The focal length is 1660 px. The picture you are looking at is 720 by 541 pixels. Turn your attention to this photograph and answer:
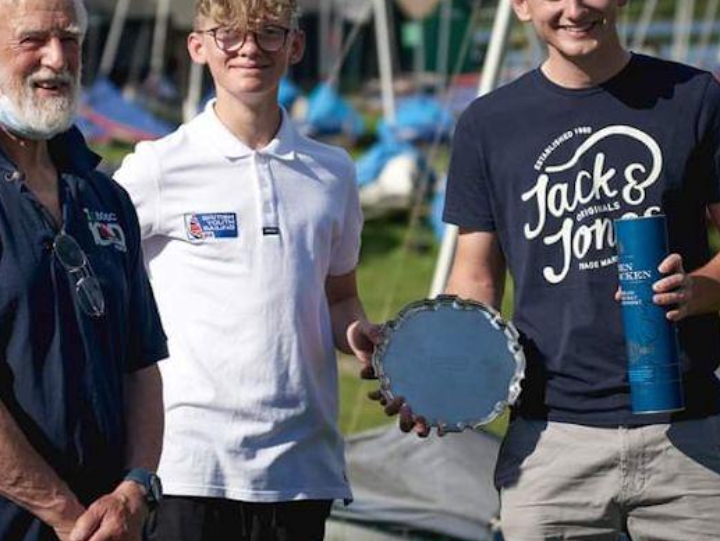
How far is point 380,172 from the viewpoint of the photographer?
21757 millimetres

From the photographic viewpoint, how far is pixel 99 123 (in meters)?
30.2

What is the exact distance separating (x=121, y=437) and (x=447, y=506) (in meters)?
3.10

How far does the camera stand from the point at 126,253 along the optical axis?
11.0 feet

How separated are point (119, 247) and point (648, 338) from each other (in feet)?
3.73

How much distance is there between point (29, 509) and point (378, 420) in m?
7.93

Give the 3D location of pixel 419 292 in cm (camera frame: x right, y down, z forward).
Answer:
(56, 20, 1572)

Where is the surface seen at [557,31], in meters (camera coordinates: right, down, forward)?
(0.44, -0.54, 3.74)

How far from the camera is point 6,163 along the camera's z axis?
10.3 feet

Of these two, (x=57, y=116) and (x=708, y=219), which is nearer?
(x=57, y=116)

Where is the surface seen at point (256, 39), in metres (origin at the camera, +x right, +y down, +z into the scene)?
(-0.25, -0.55, 3.95)

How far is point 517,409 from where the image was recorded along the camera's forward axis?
3.88 m

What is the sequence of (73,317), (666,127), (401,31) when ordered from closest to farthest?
(73,317), (666,127), (401,31)

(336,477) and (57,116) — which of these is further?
(336,477)

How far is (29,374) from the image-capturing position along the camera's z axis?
307cm

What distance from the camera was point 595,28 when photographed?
12.2ft

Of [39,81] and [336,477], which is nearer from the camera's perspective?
[39,81]

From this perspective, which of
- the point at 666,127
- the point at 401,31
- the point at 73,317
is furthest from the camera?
the point at 401,31

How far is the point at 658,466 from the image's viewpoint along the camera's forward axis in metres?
3.72

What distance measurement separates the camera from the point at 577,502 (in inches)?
149

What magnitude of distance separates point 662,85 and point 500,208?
1.50ft

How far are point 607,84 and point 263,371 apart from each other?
40.7 inches

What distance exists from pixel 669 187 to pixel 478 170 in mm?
449
